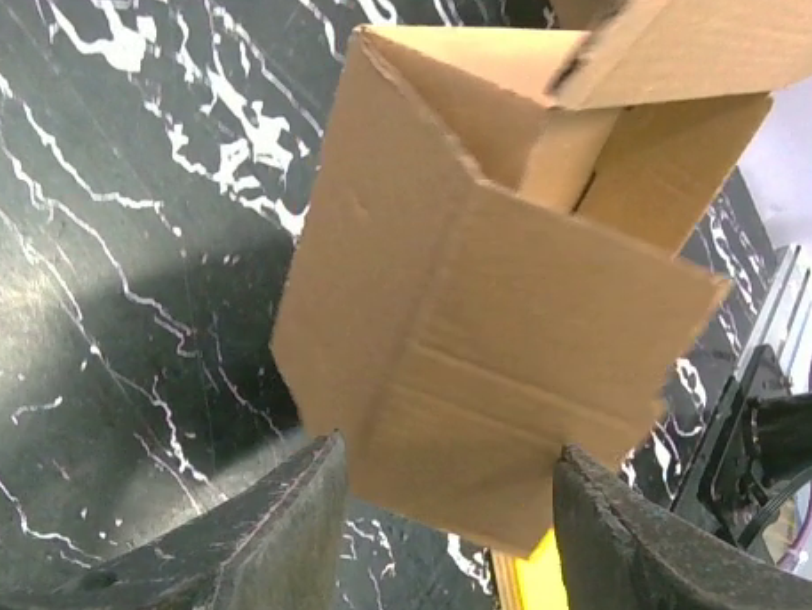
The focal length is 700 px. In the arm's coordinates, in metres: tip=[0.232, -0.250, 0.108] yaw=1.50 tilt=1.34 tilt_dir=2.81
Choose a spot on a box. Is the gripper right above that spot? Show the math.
Box: at (493, 303)
Where the gripper would land: (438, 459)
Gap right in the image ≈ -0.014 m, after correcting for the viewing angle (in raw pixels, the point is right of the landing spot)
Gap up in the image ≈ 0.023 m
Image right, in the arm's axes = (cos(yaw), sin(yaw)) = (cos(1.50), sin(1.50)) = (0.071, 0.997)
Image up, in the arm's axes = (-sin(yaw), cos(yaw)) = (-0.997, 0.071)
Move = gap right · image right + gap up · image up = -0.014 · (0.071, 0.997) + 0.023 · (-0.997, 0.071) = (-0.024, -0.012) m
Target = tip + move = (0.232, -0.250) + (-0.024, -0.012) = (0.208, -0.262) m
Length of the move = √((-0.024)² + (-0.012)²) = 0.027 m
Lined up (within 0.02 m)? 0.027 ≥ 0.02, so no
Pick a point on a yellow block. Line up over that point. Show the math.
Yellow block: at (532, 591)
Where the gripper would land: (438, 459)
Gap right in the image ≈ 0.133 m
Gap up in the image ≈ -0.021 m
Image right, in the arm's axes = (cos(yaw), sin(yaw)) = (cos(1.50), sin(1.50)) = (0.071, 0.997)
Image up, in the arm's axes = (-sin(yaw), cos(yaw)) = (-0.997, 0.071)
Move = gap right · image right + gap up · image up = 0.133 · (0.071, 0.997) + (-0.021) · (-0.997, 0.071) = (0.030, 0.131) m
Target = tip + move = (0.232, -0.250) + (0.030, 0.131) = (0.262, -0.119) m
Length of the move = √(0.030² + 0.131²) = 0.134 m
Lined up to begin with (within 0.02 m)? 0.134 ≥ 0.02, so no
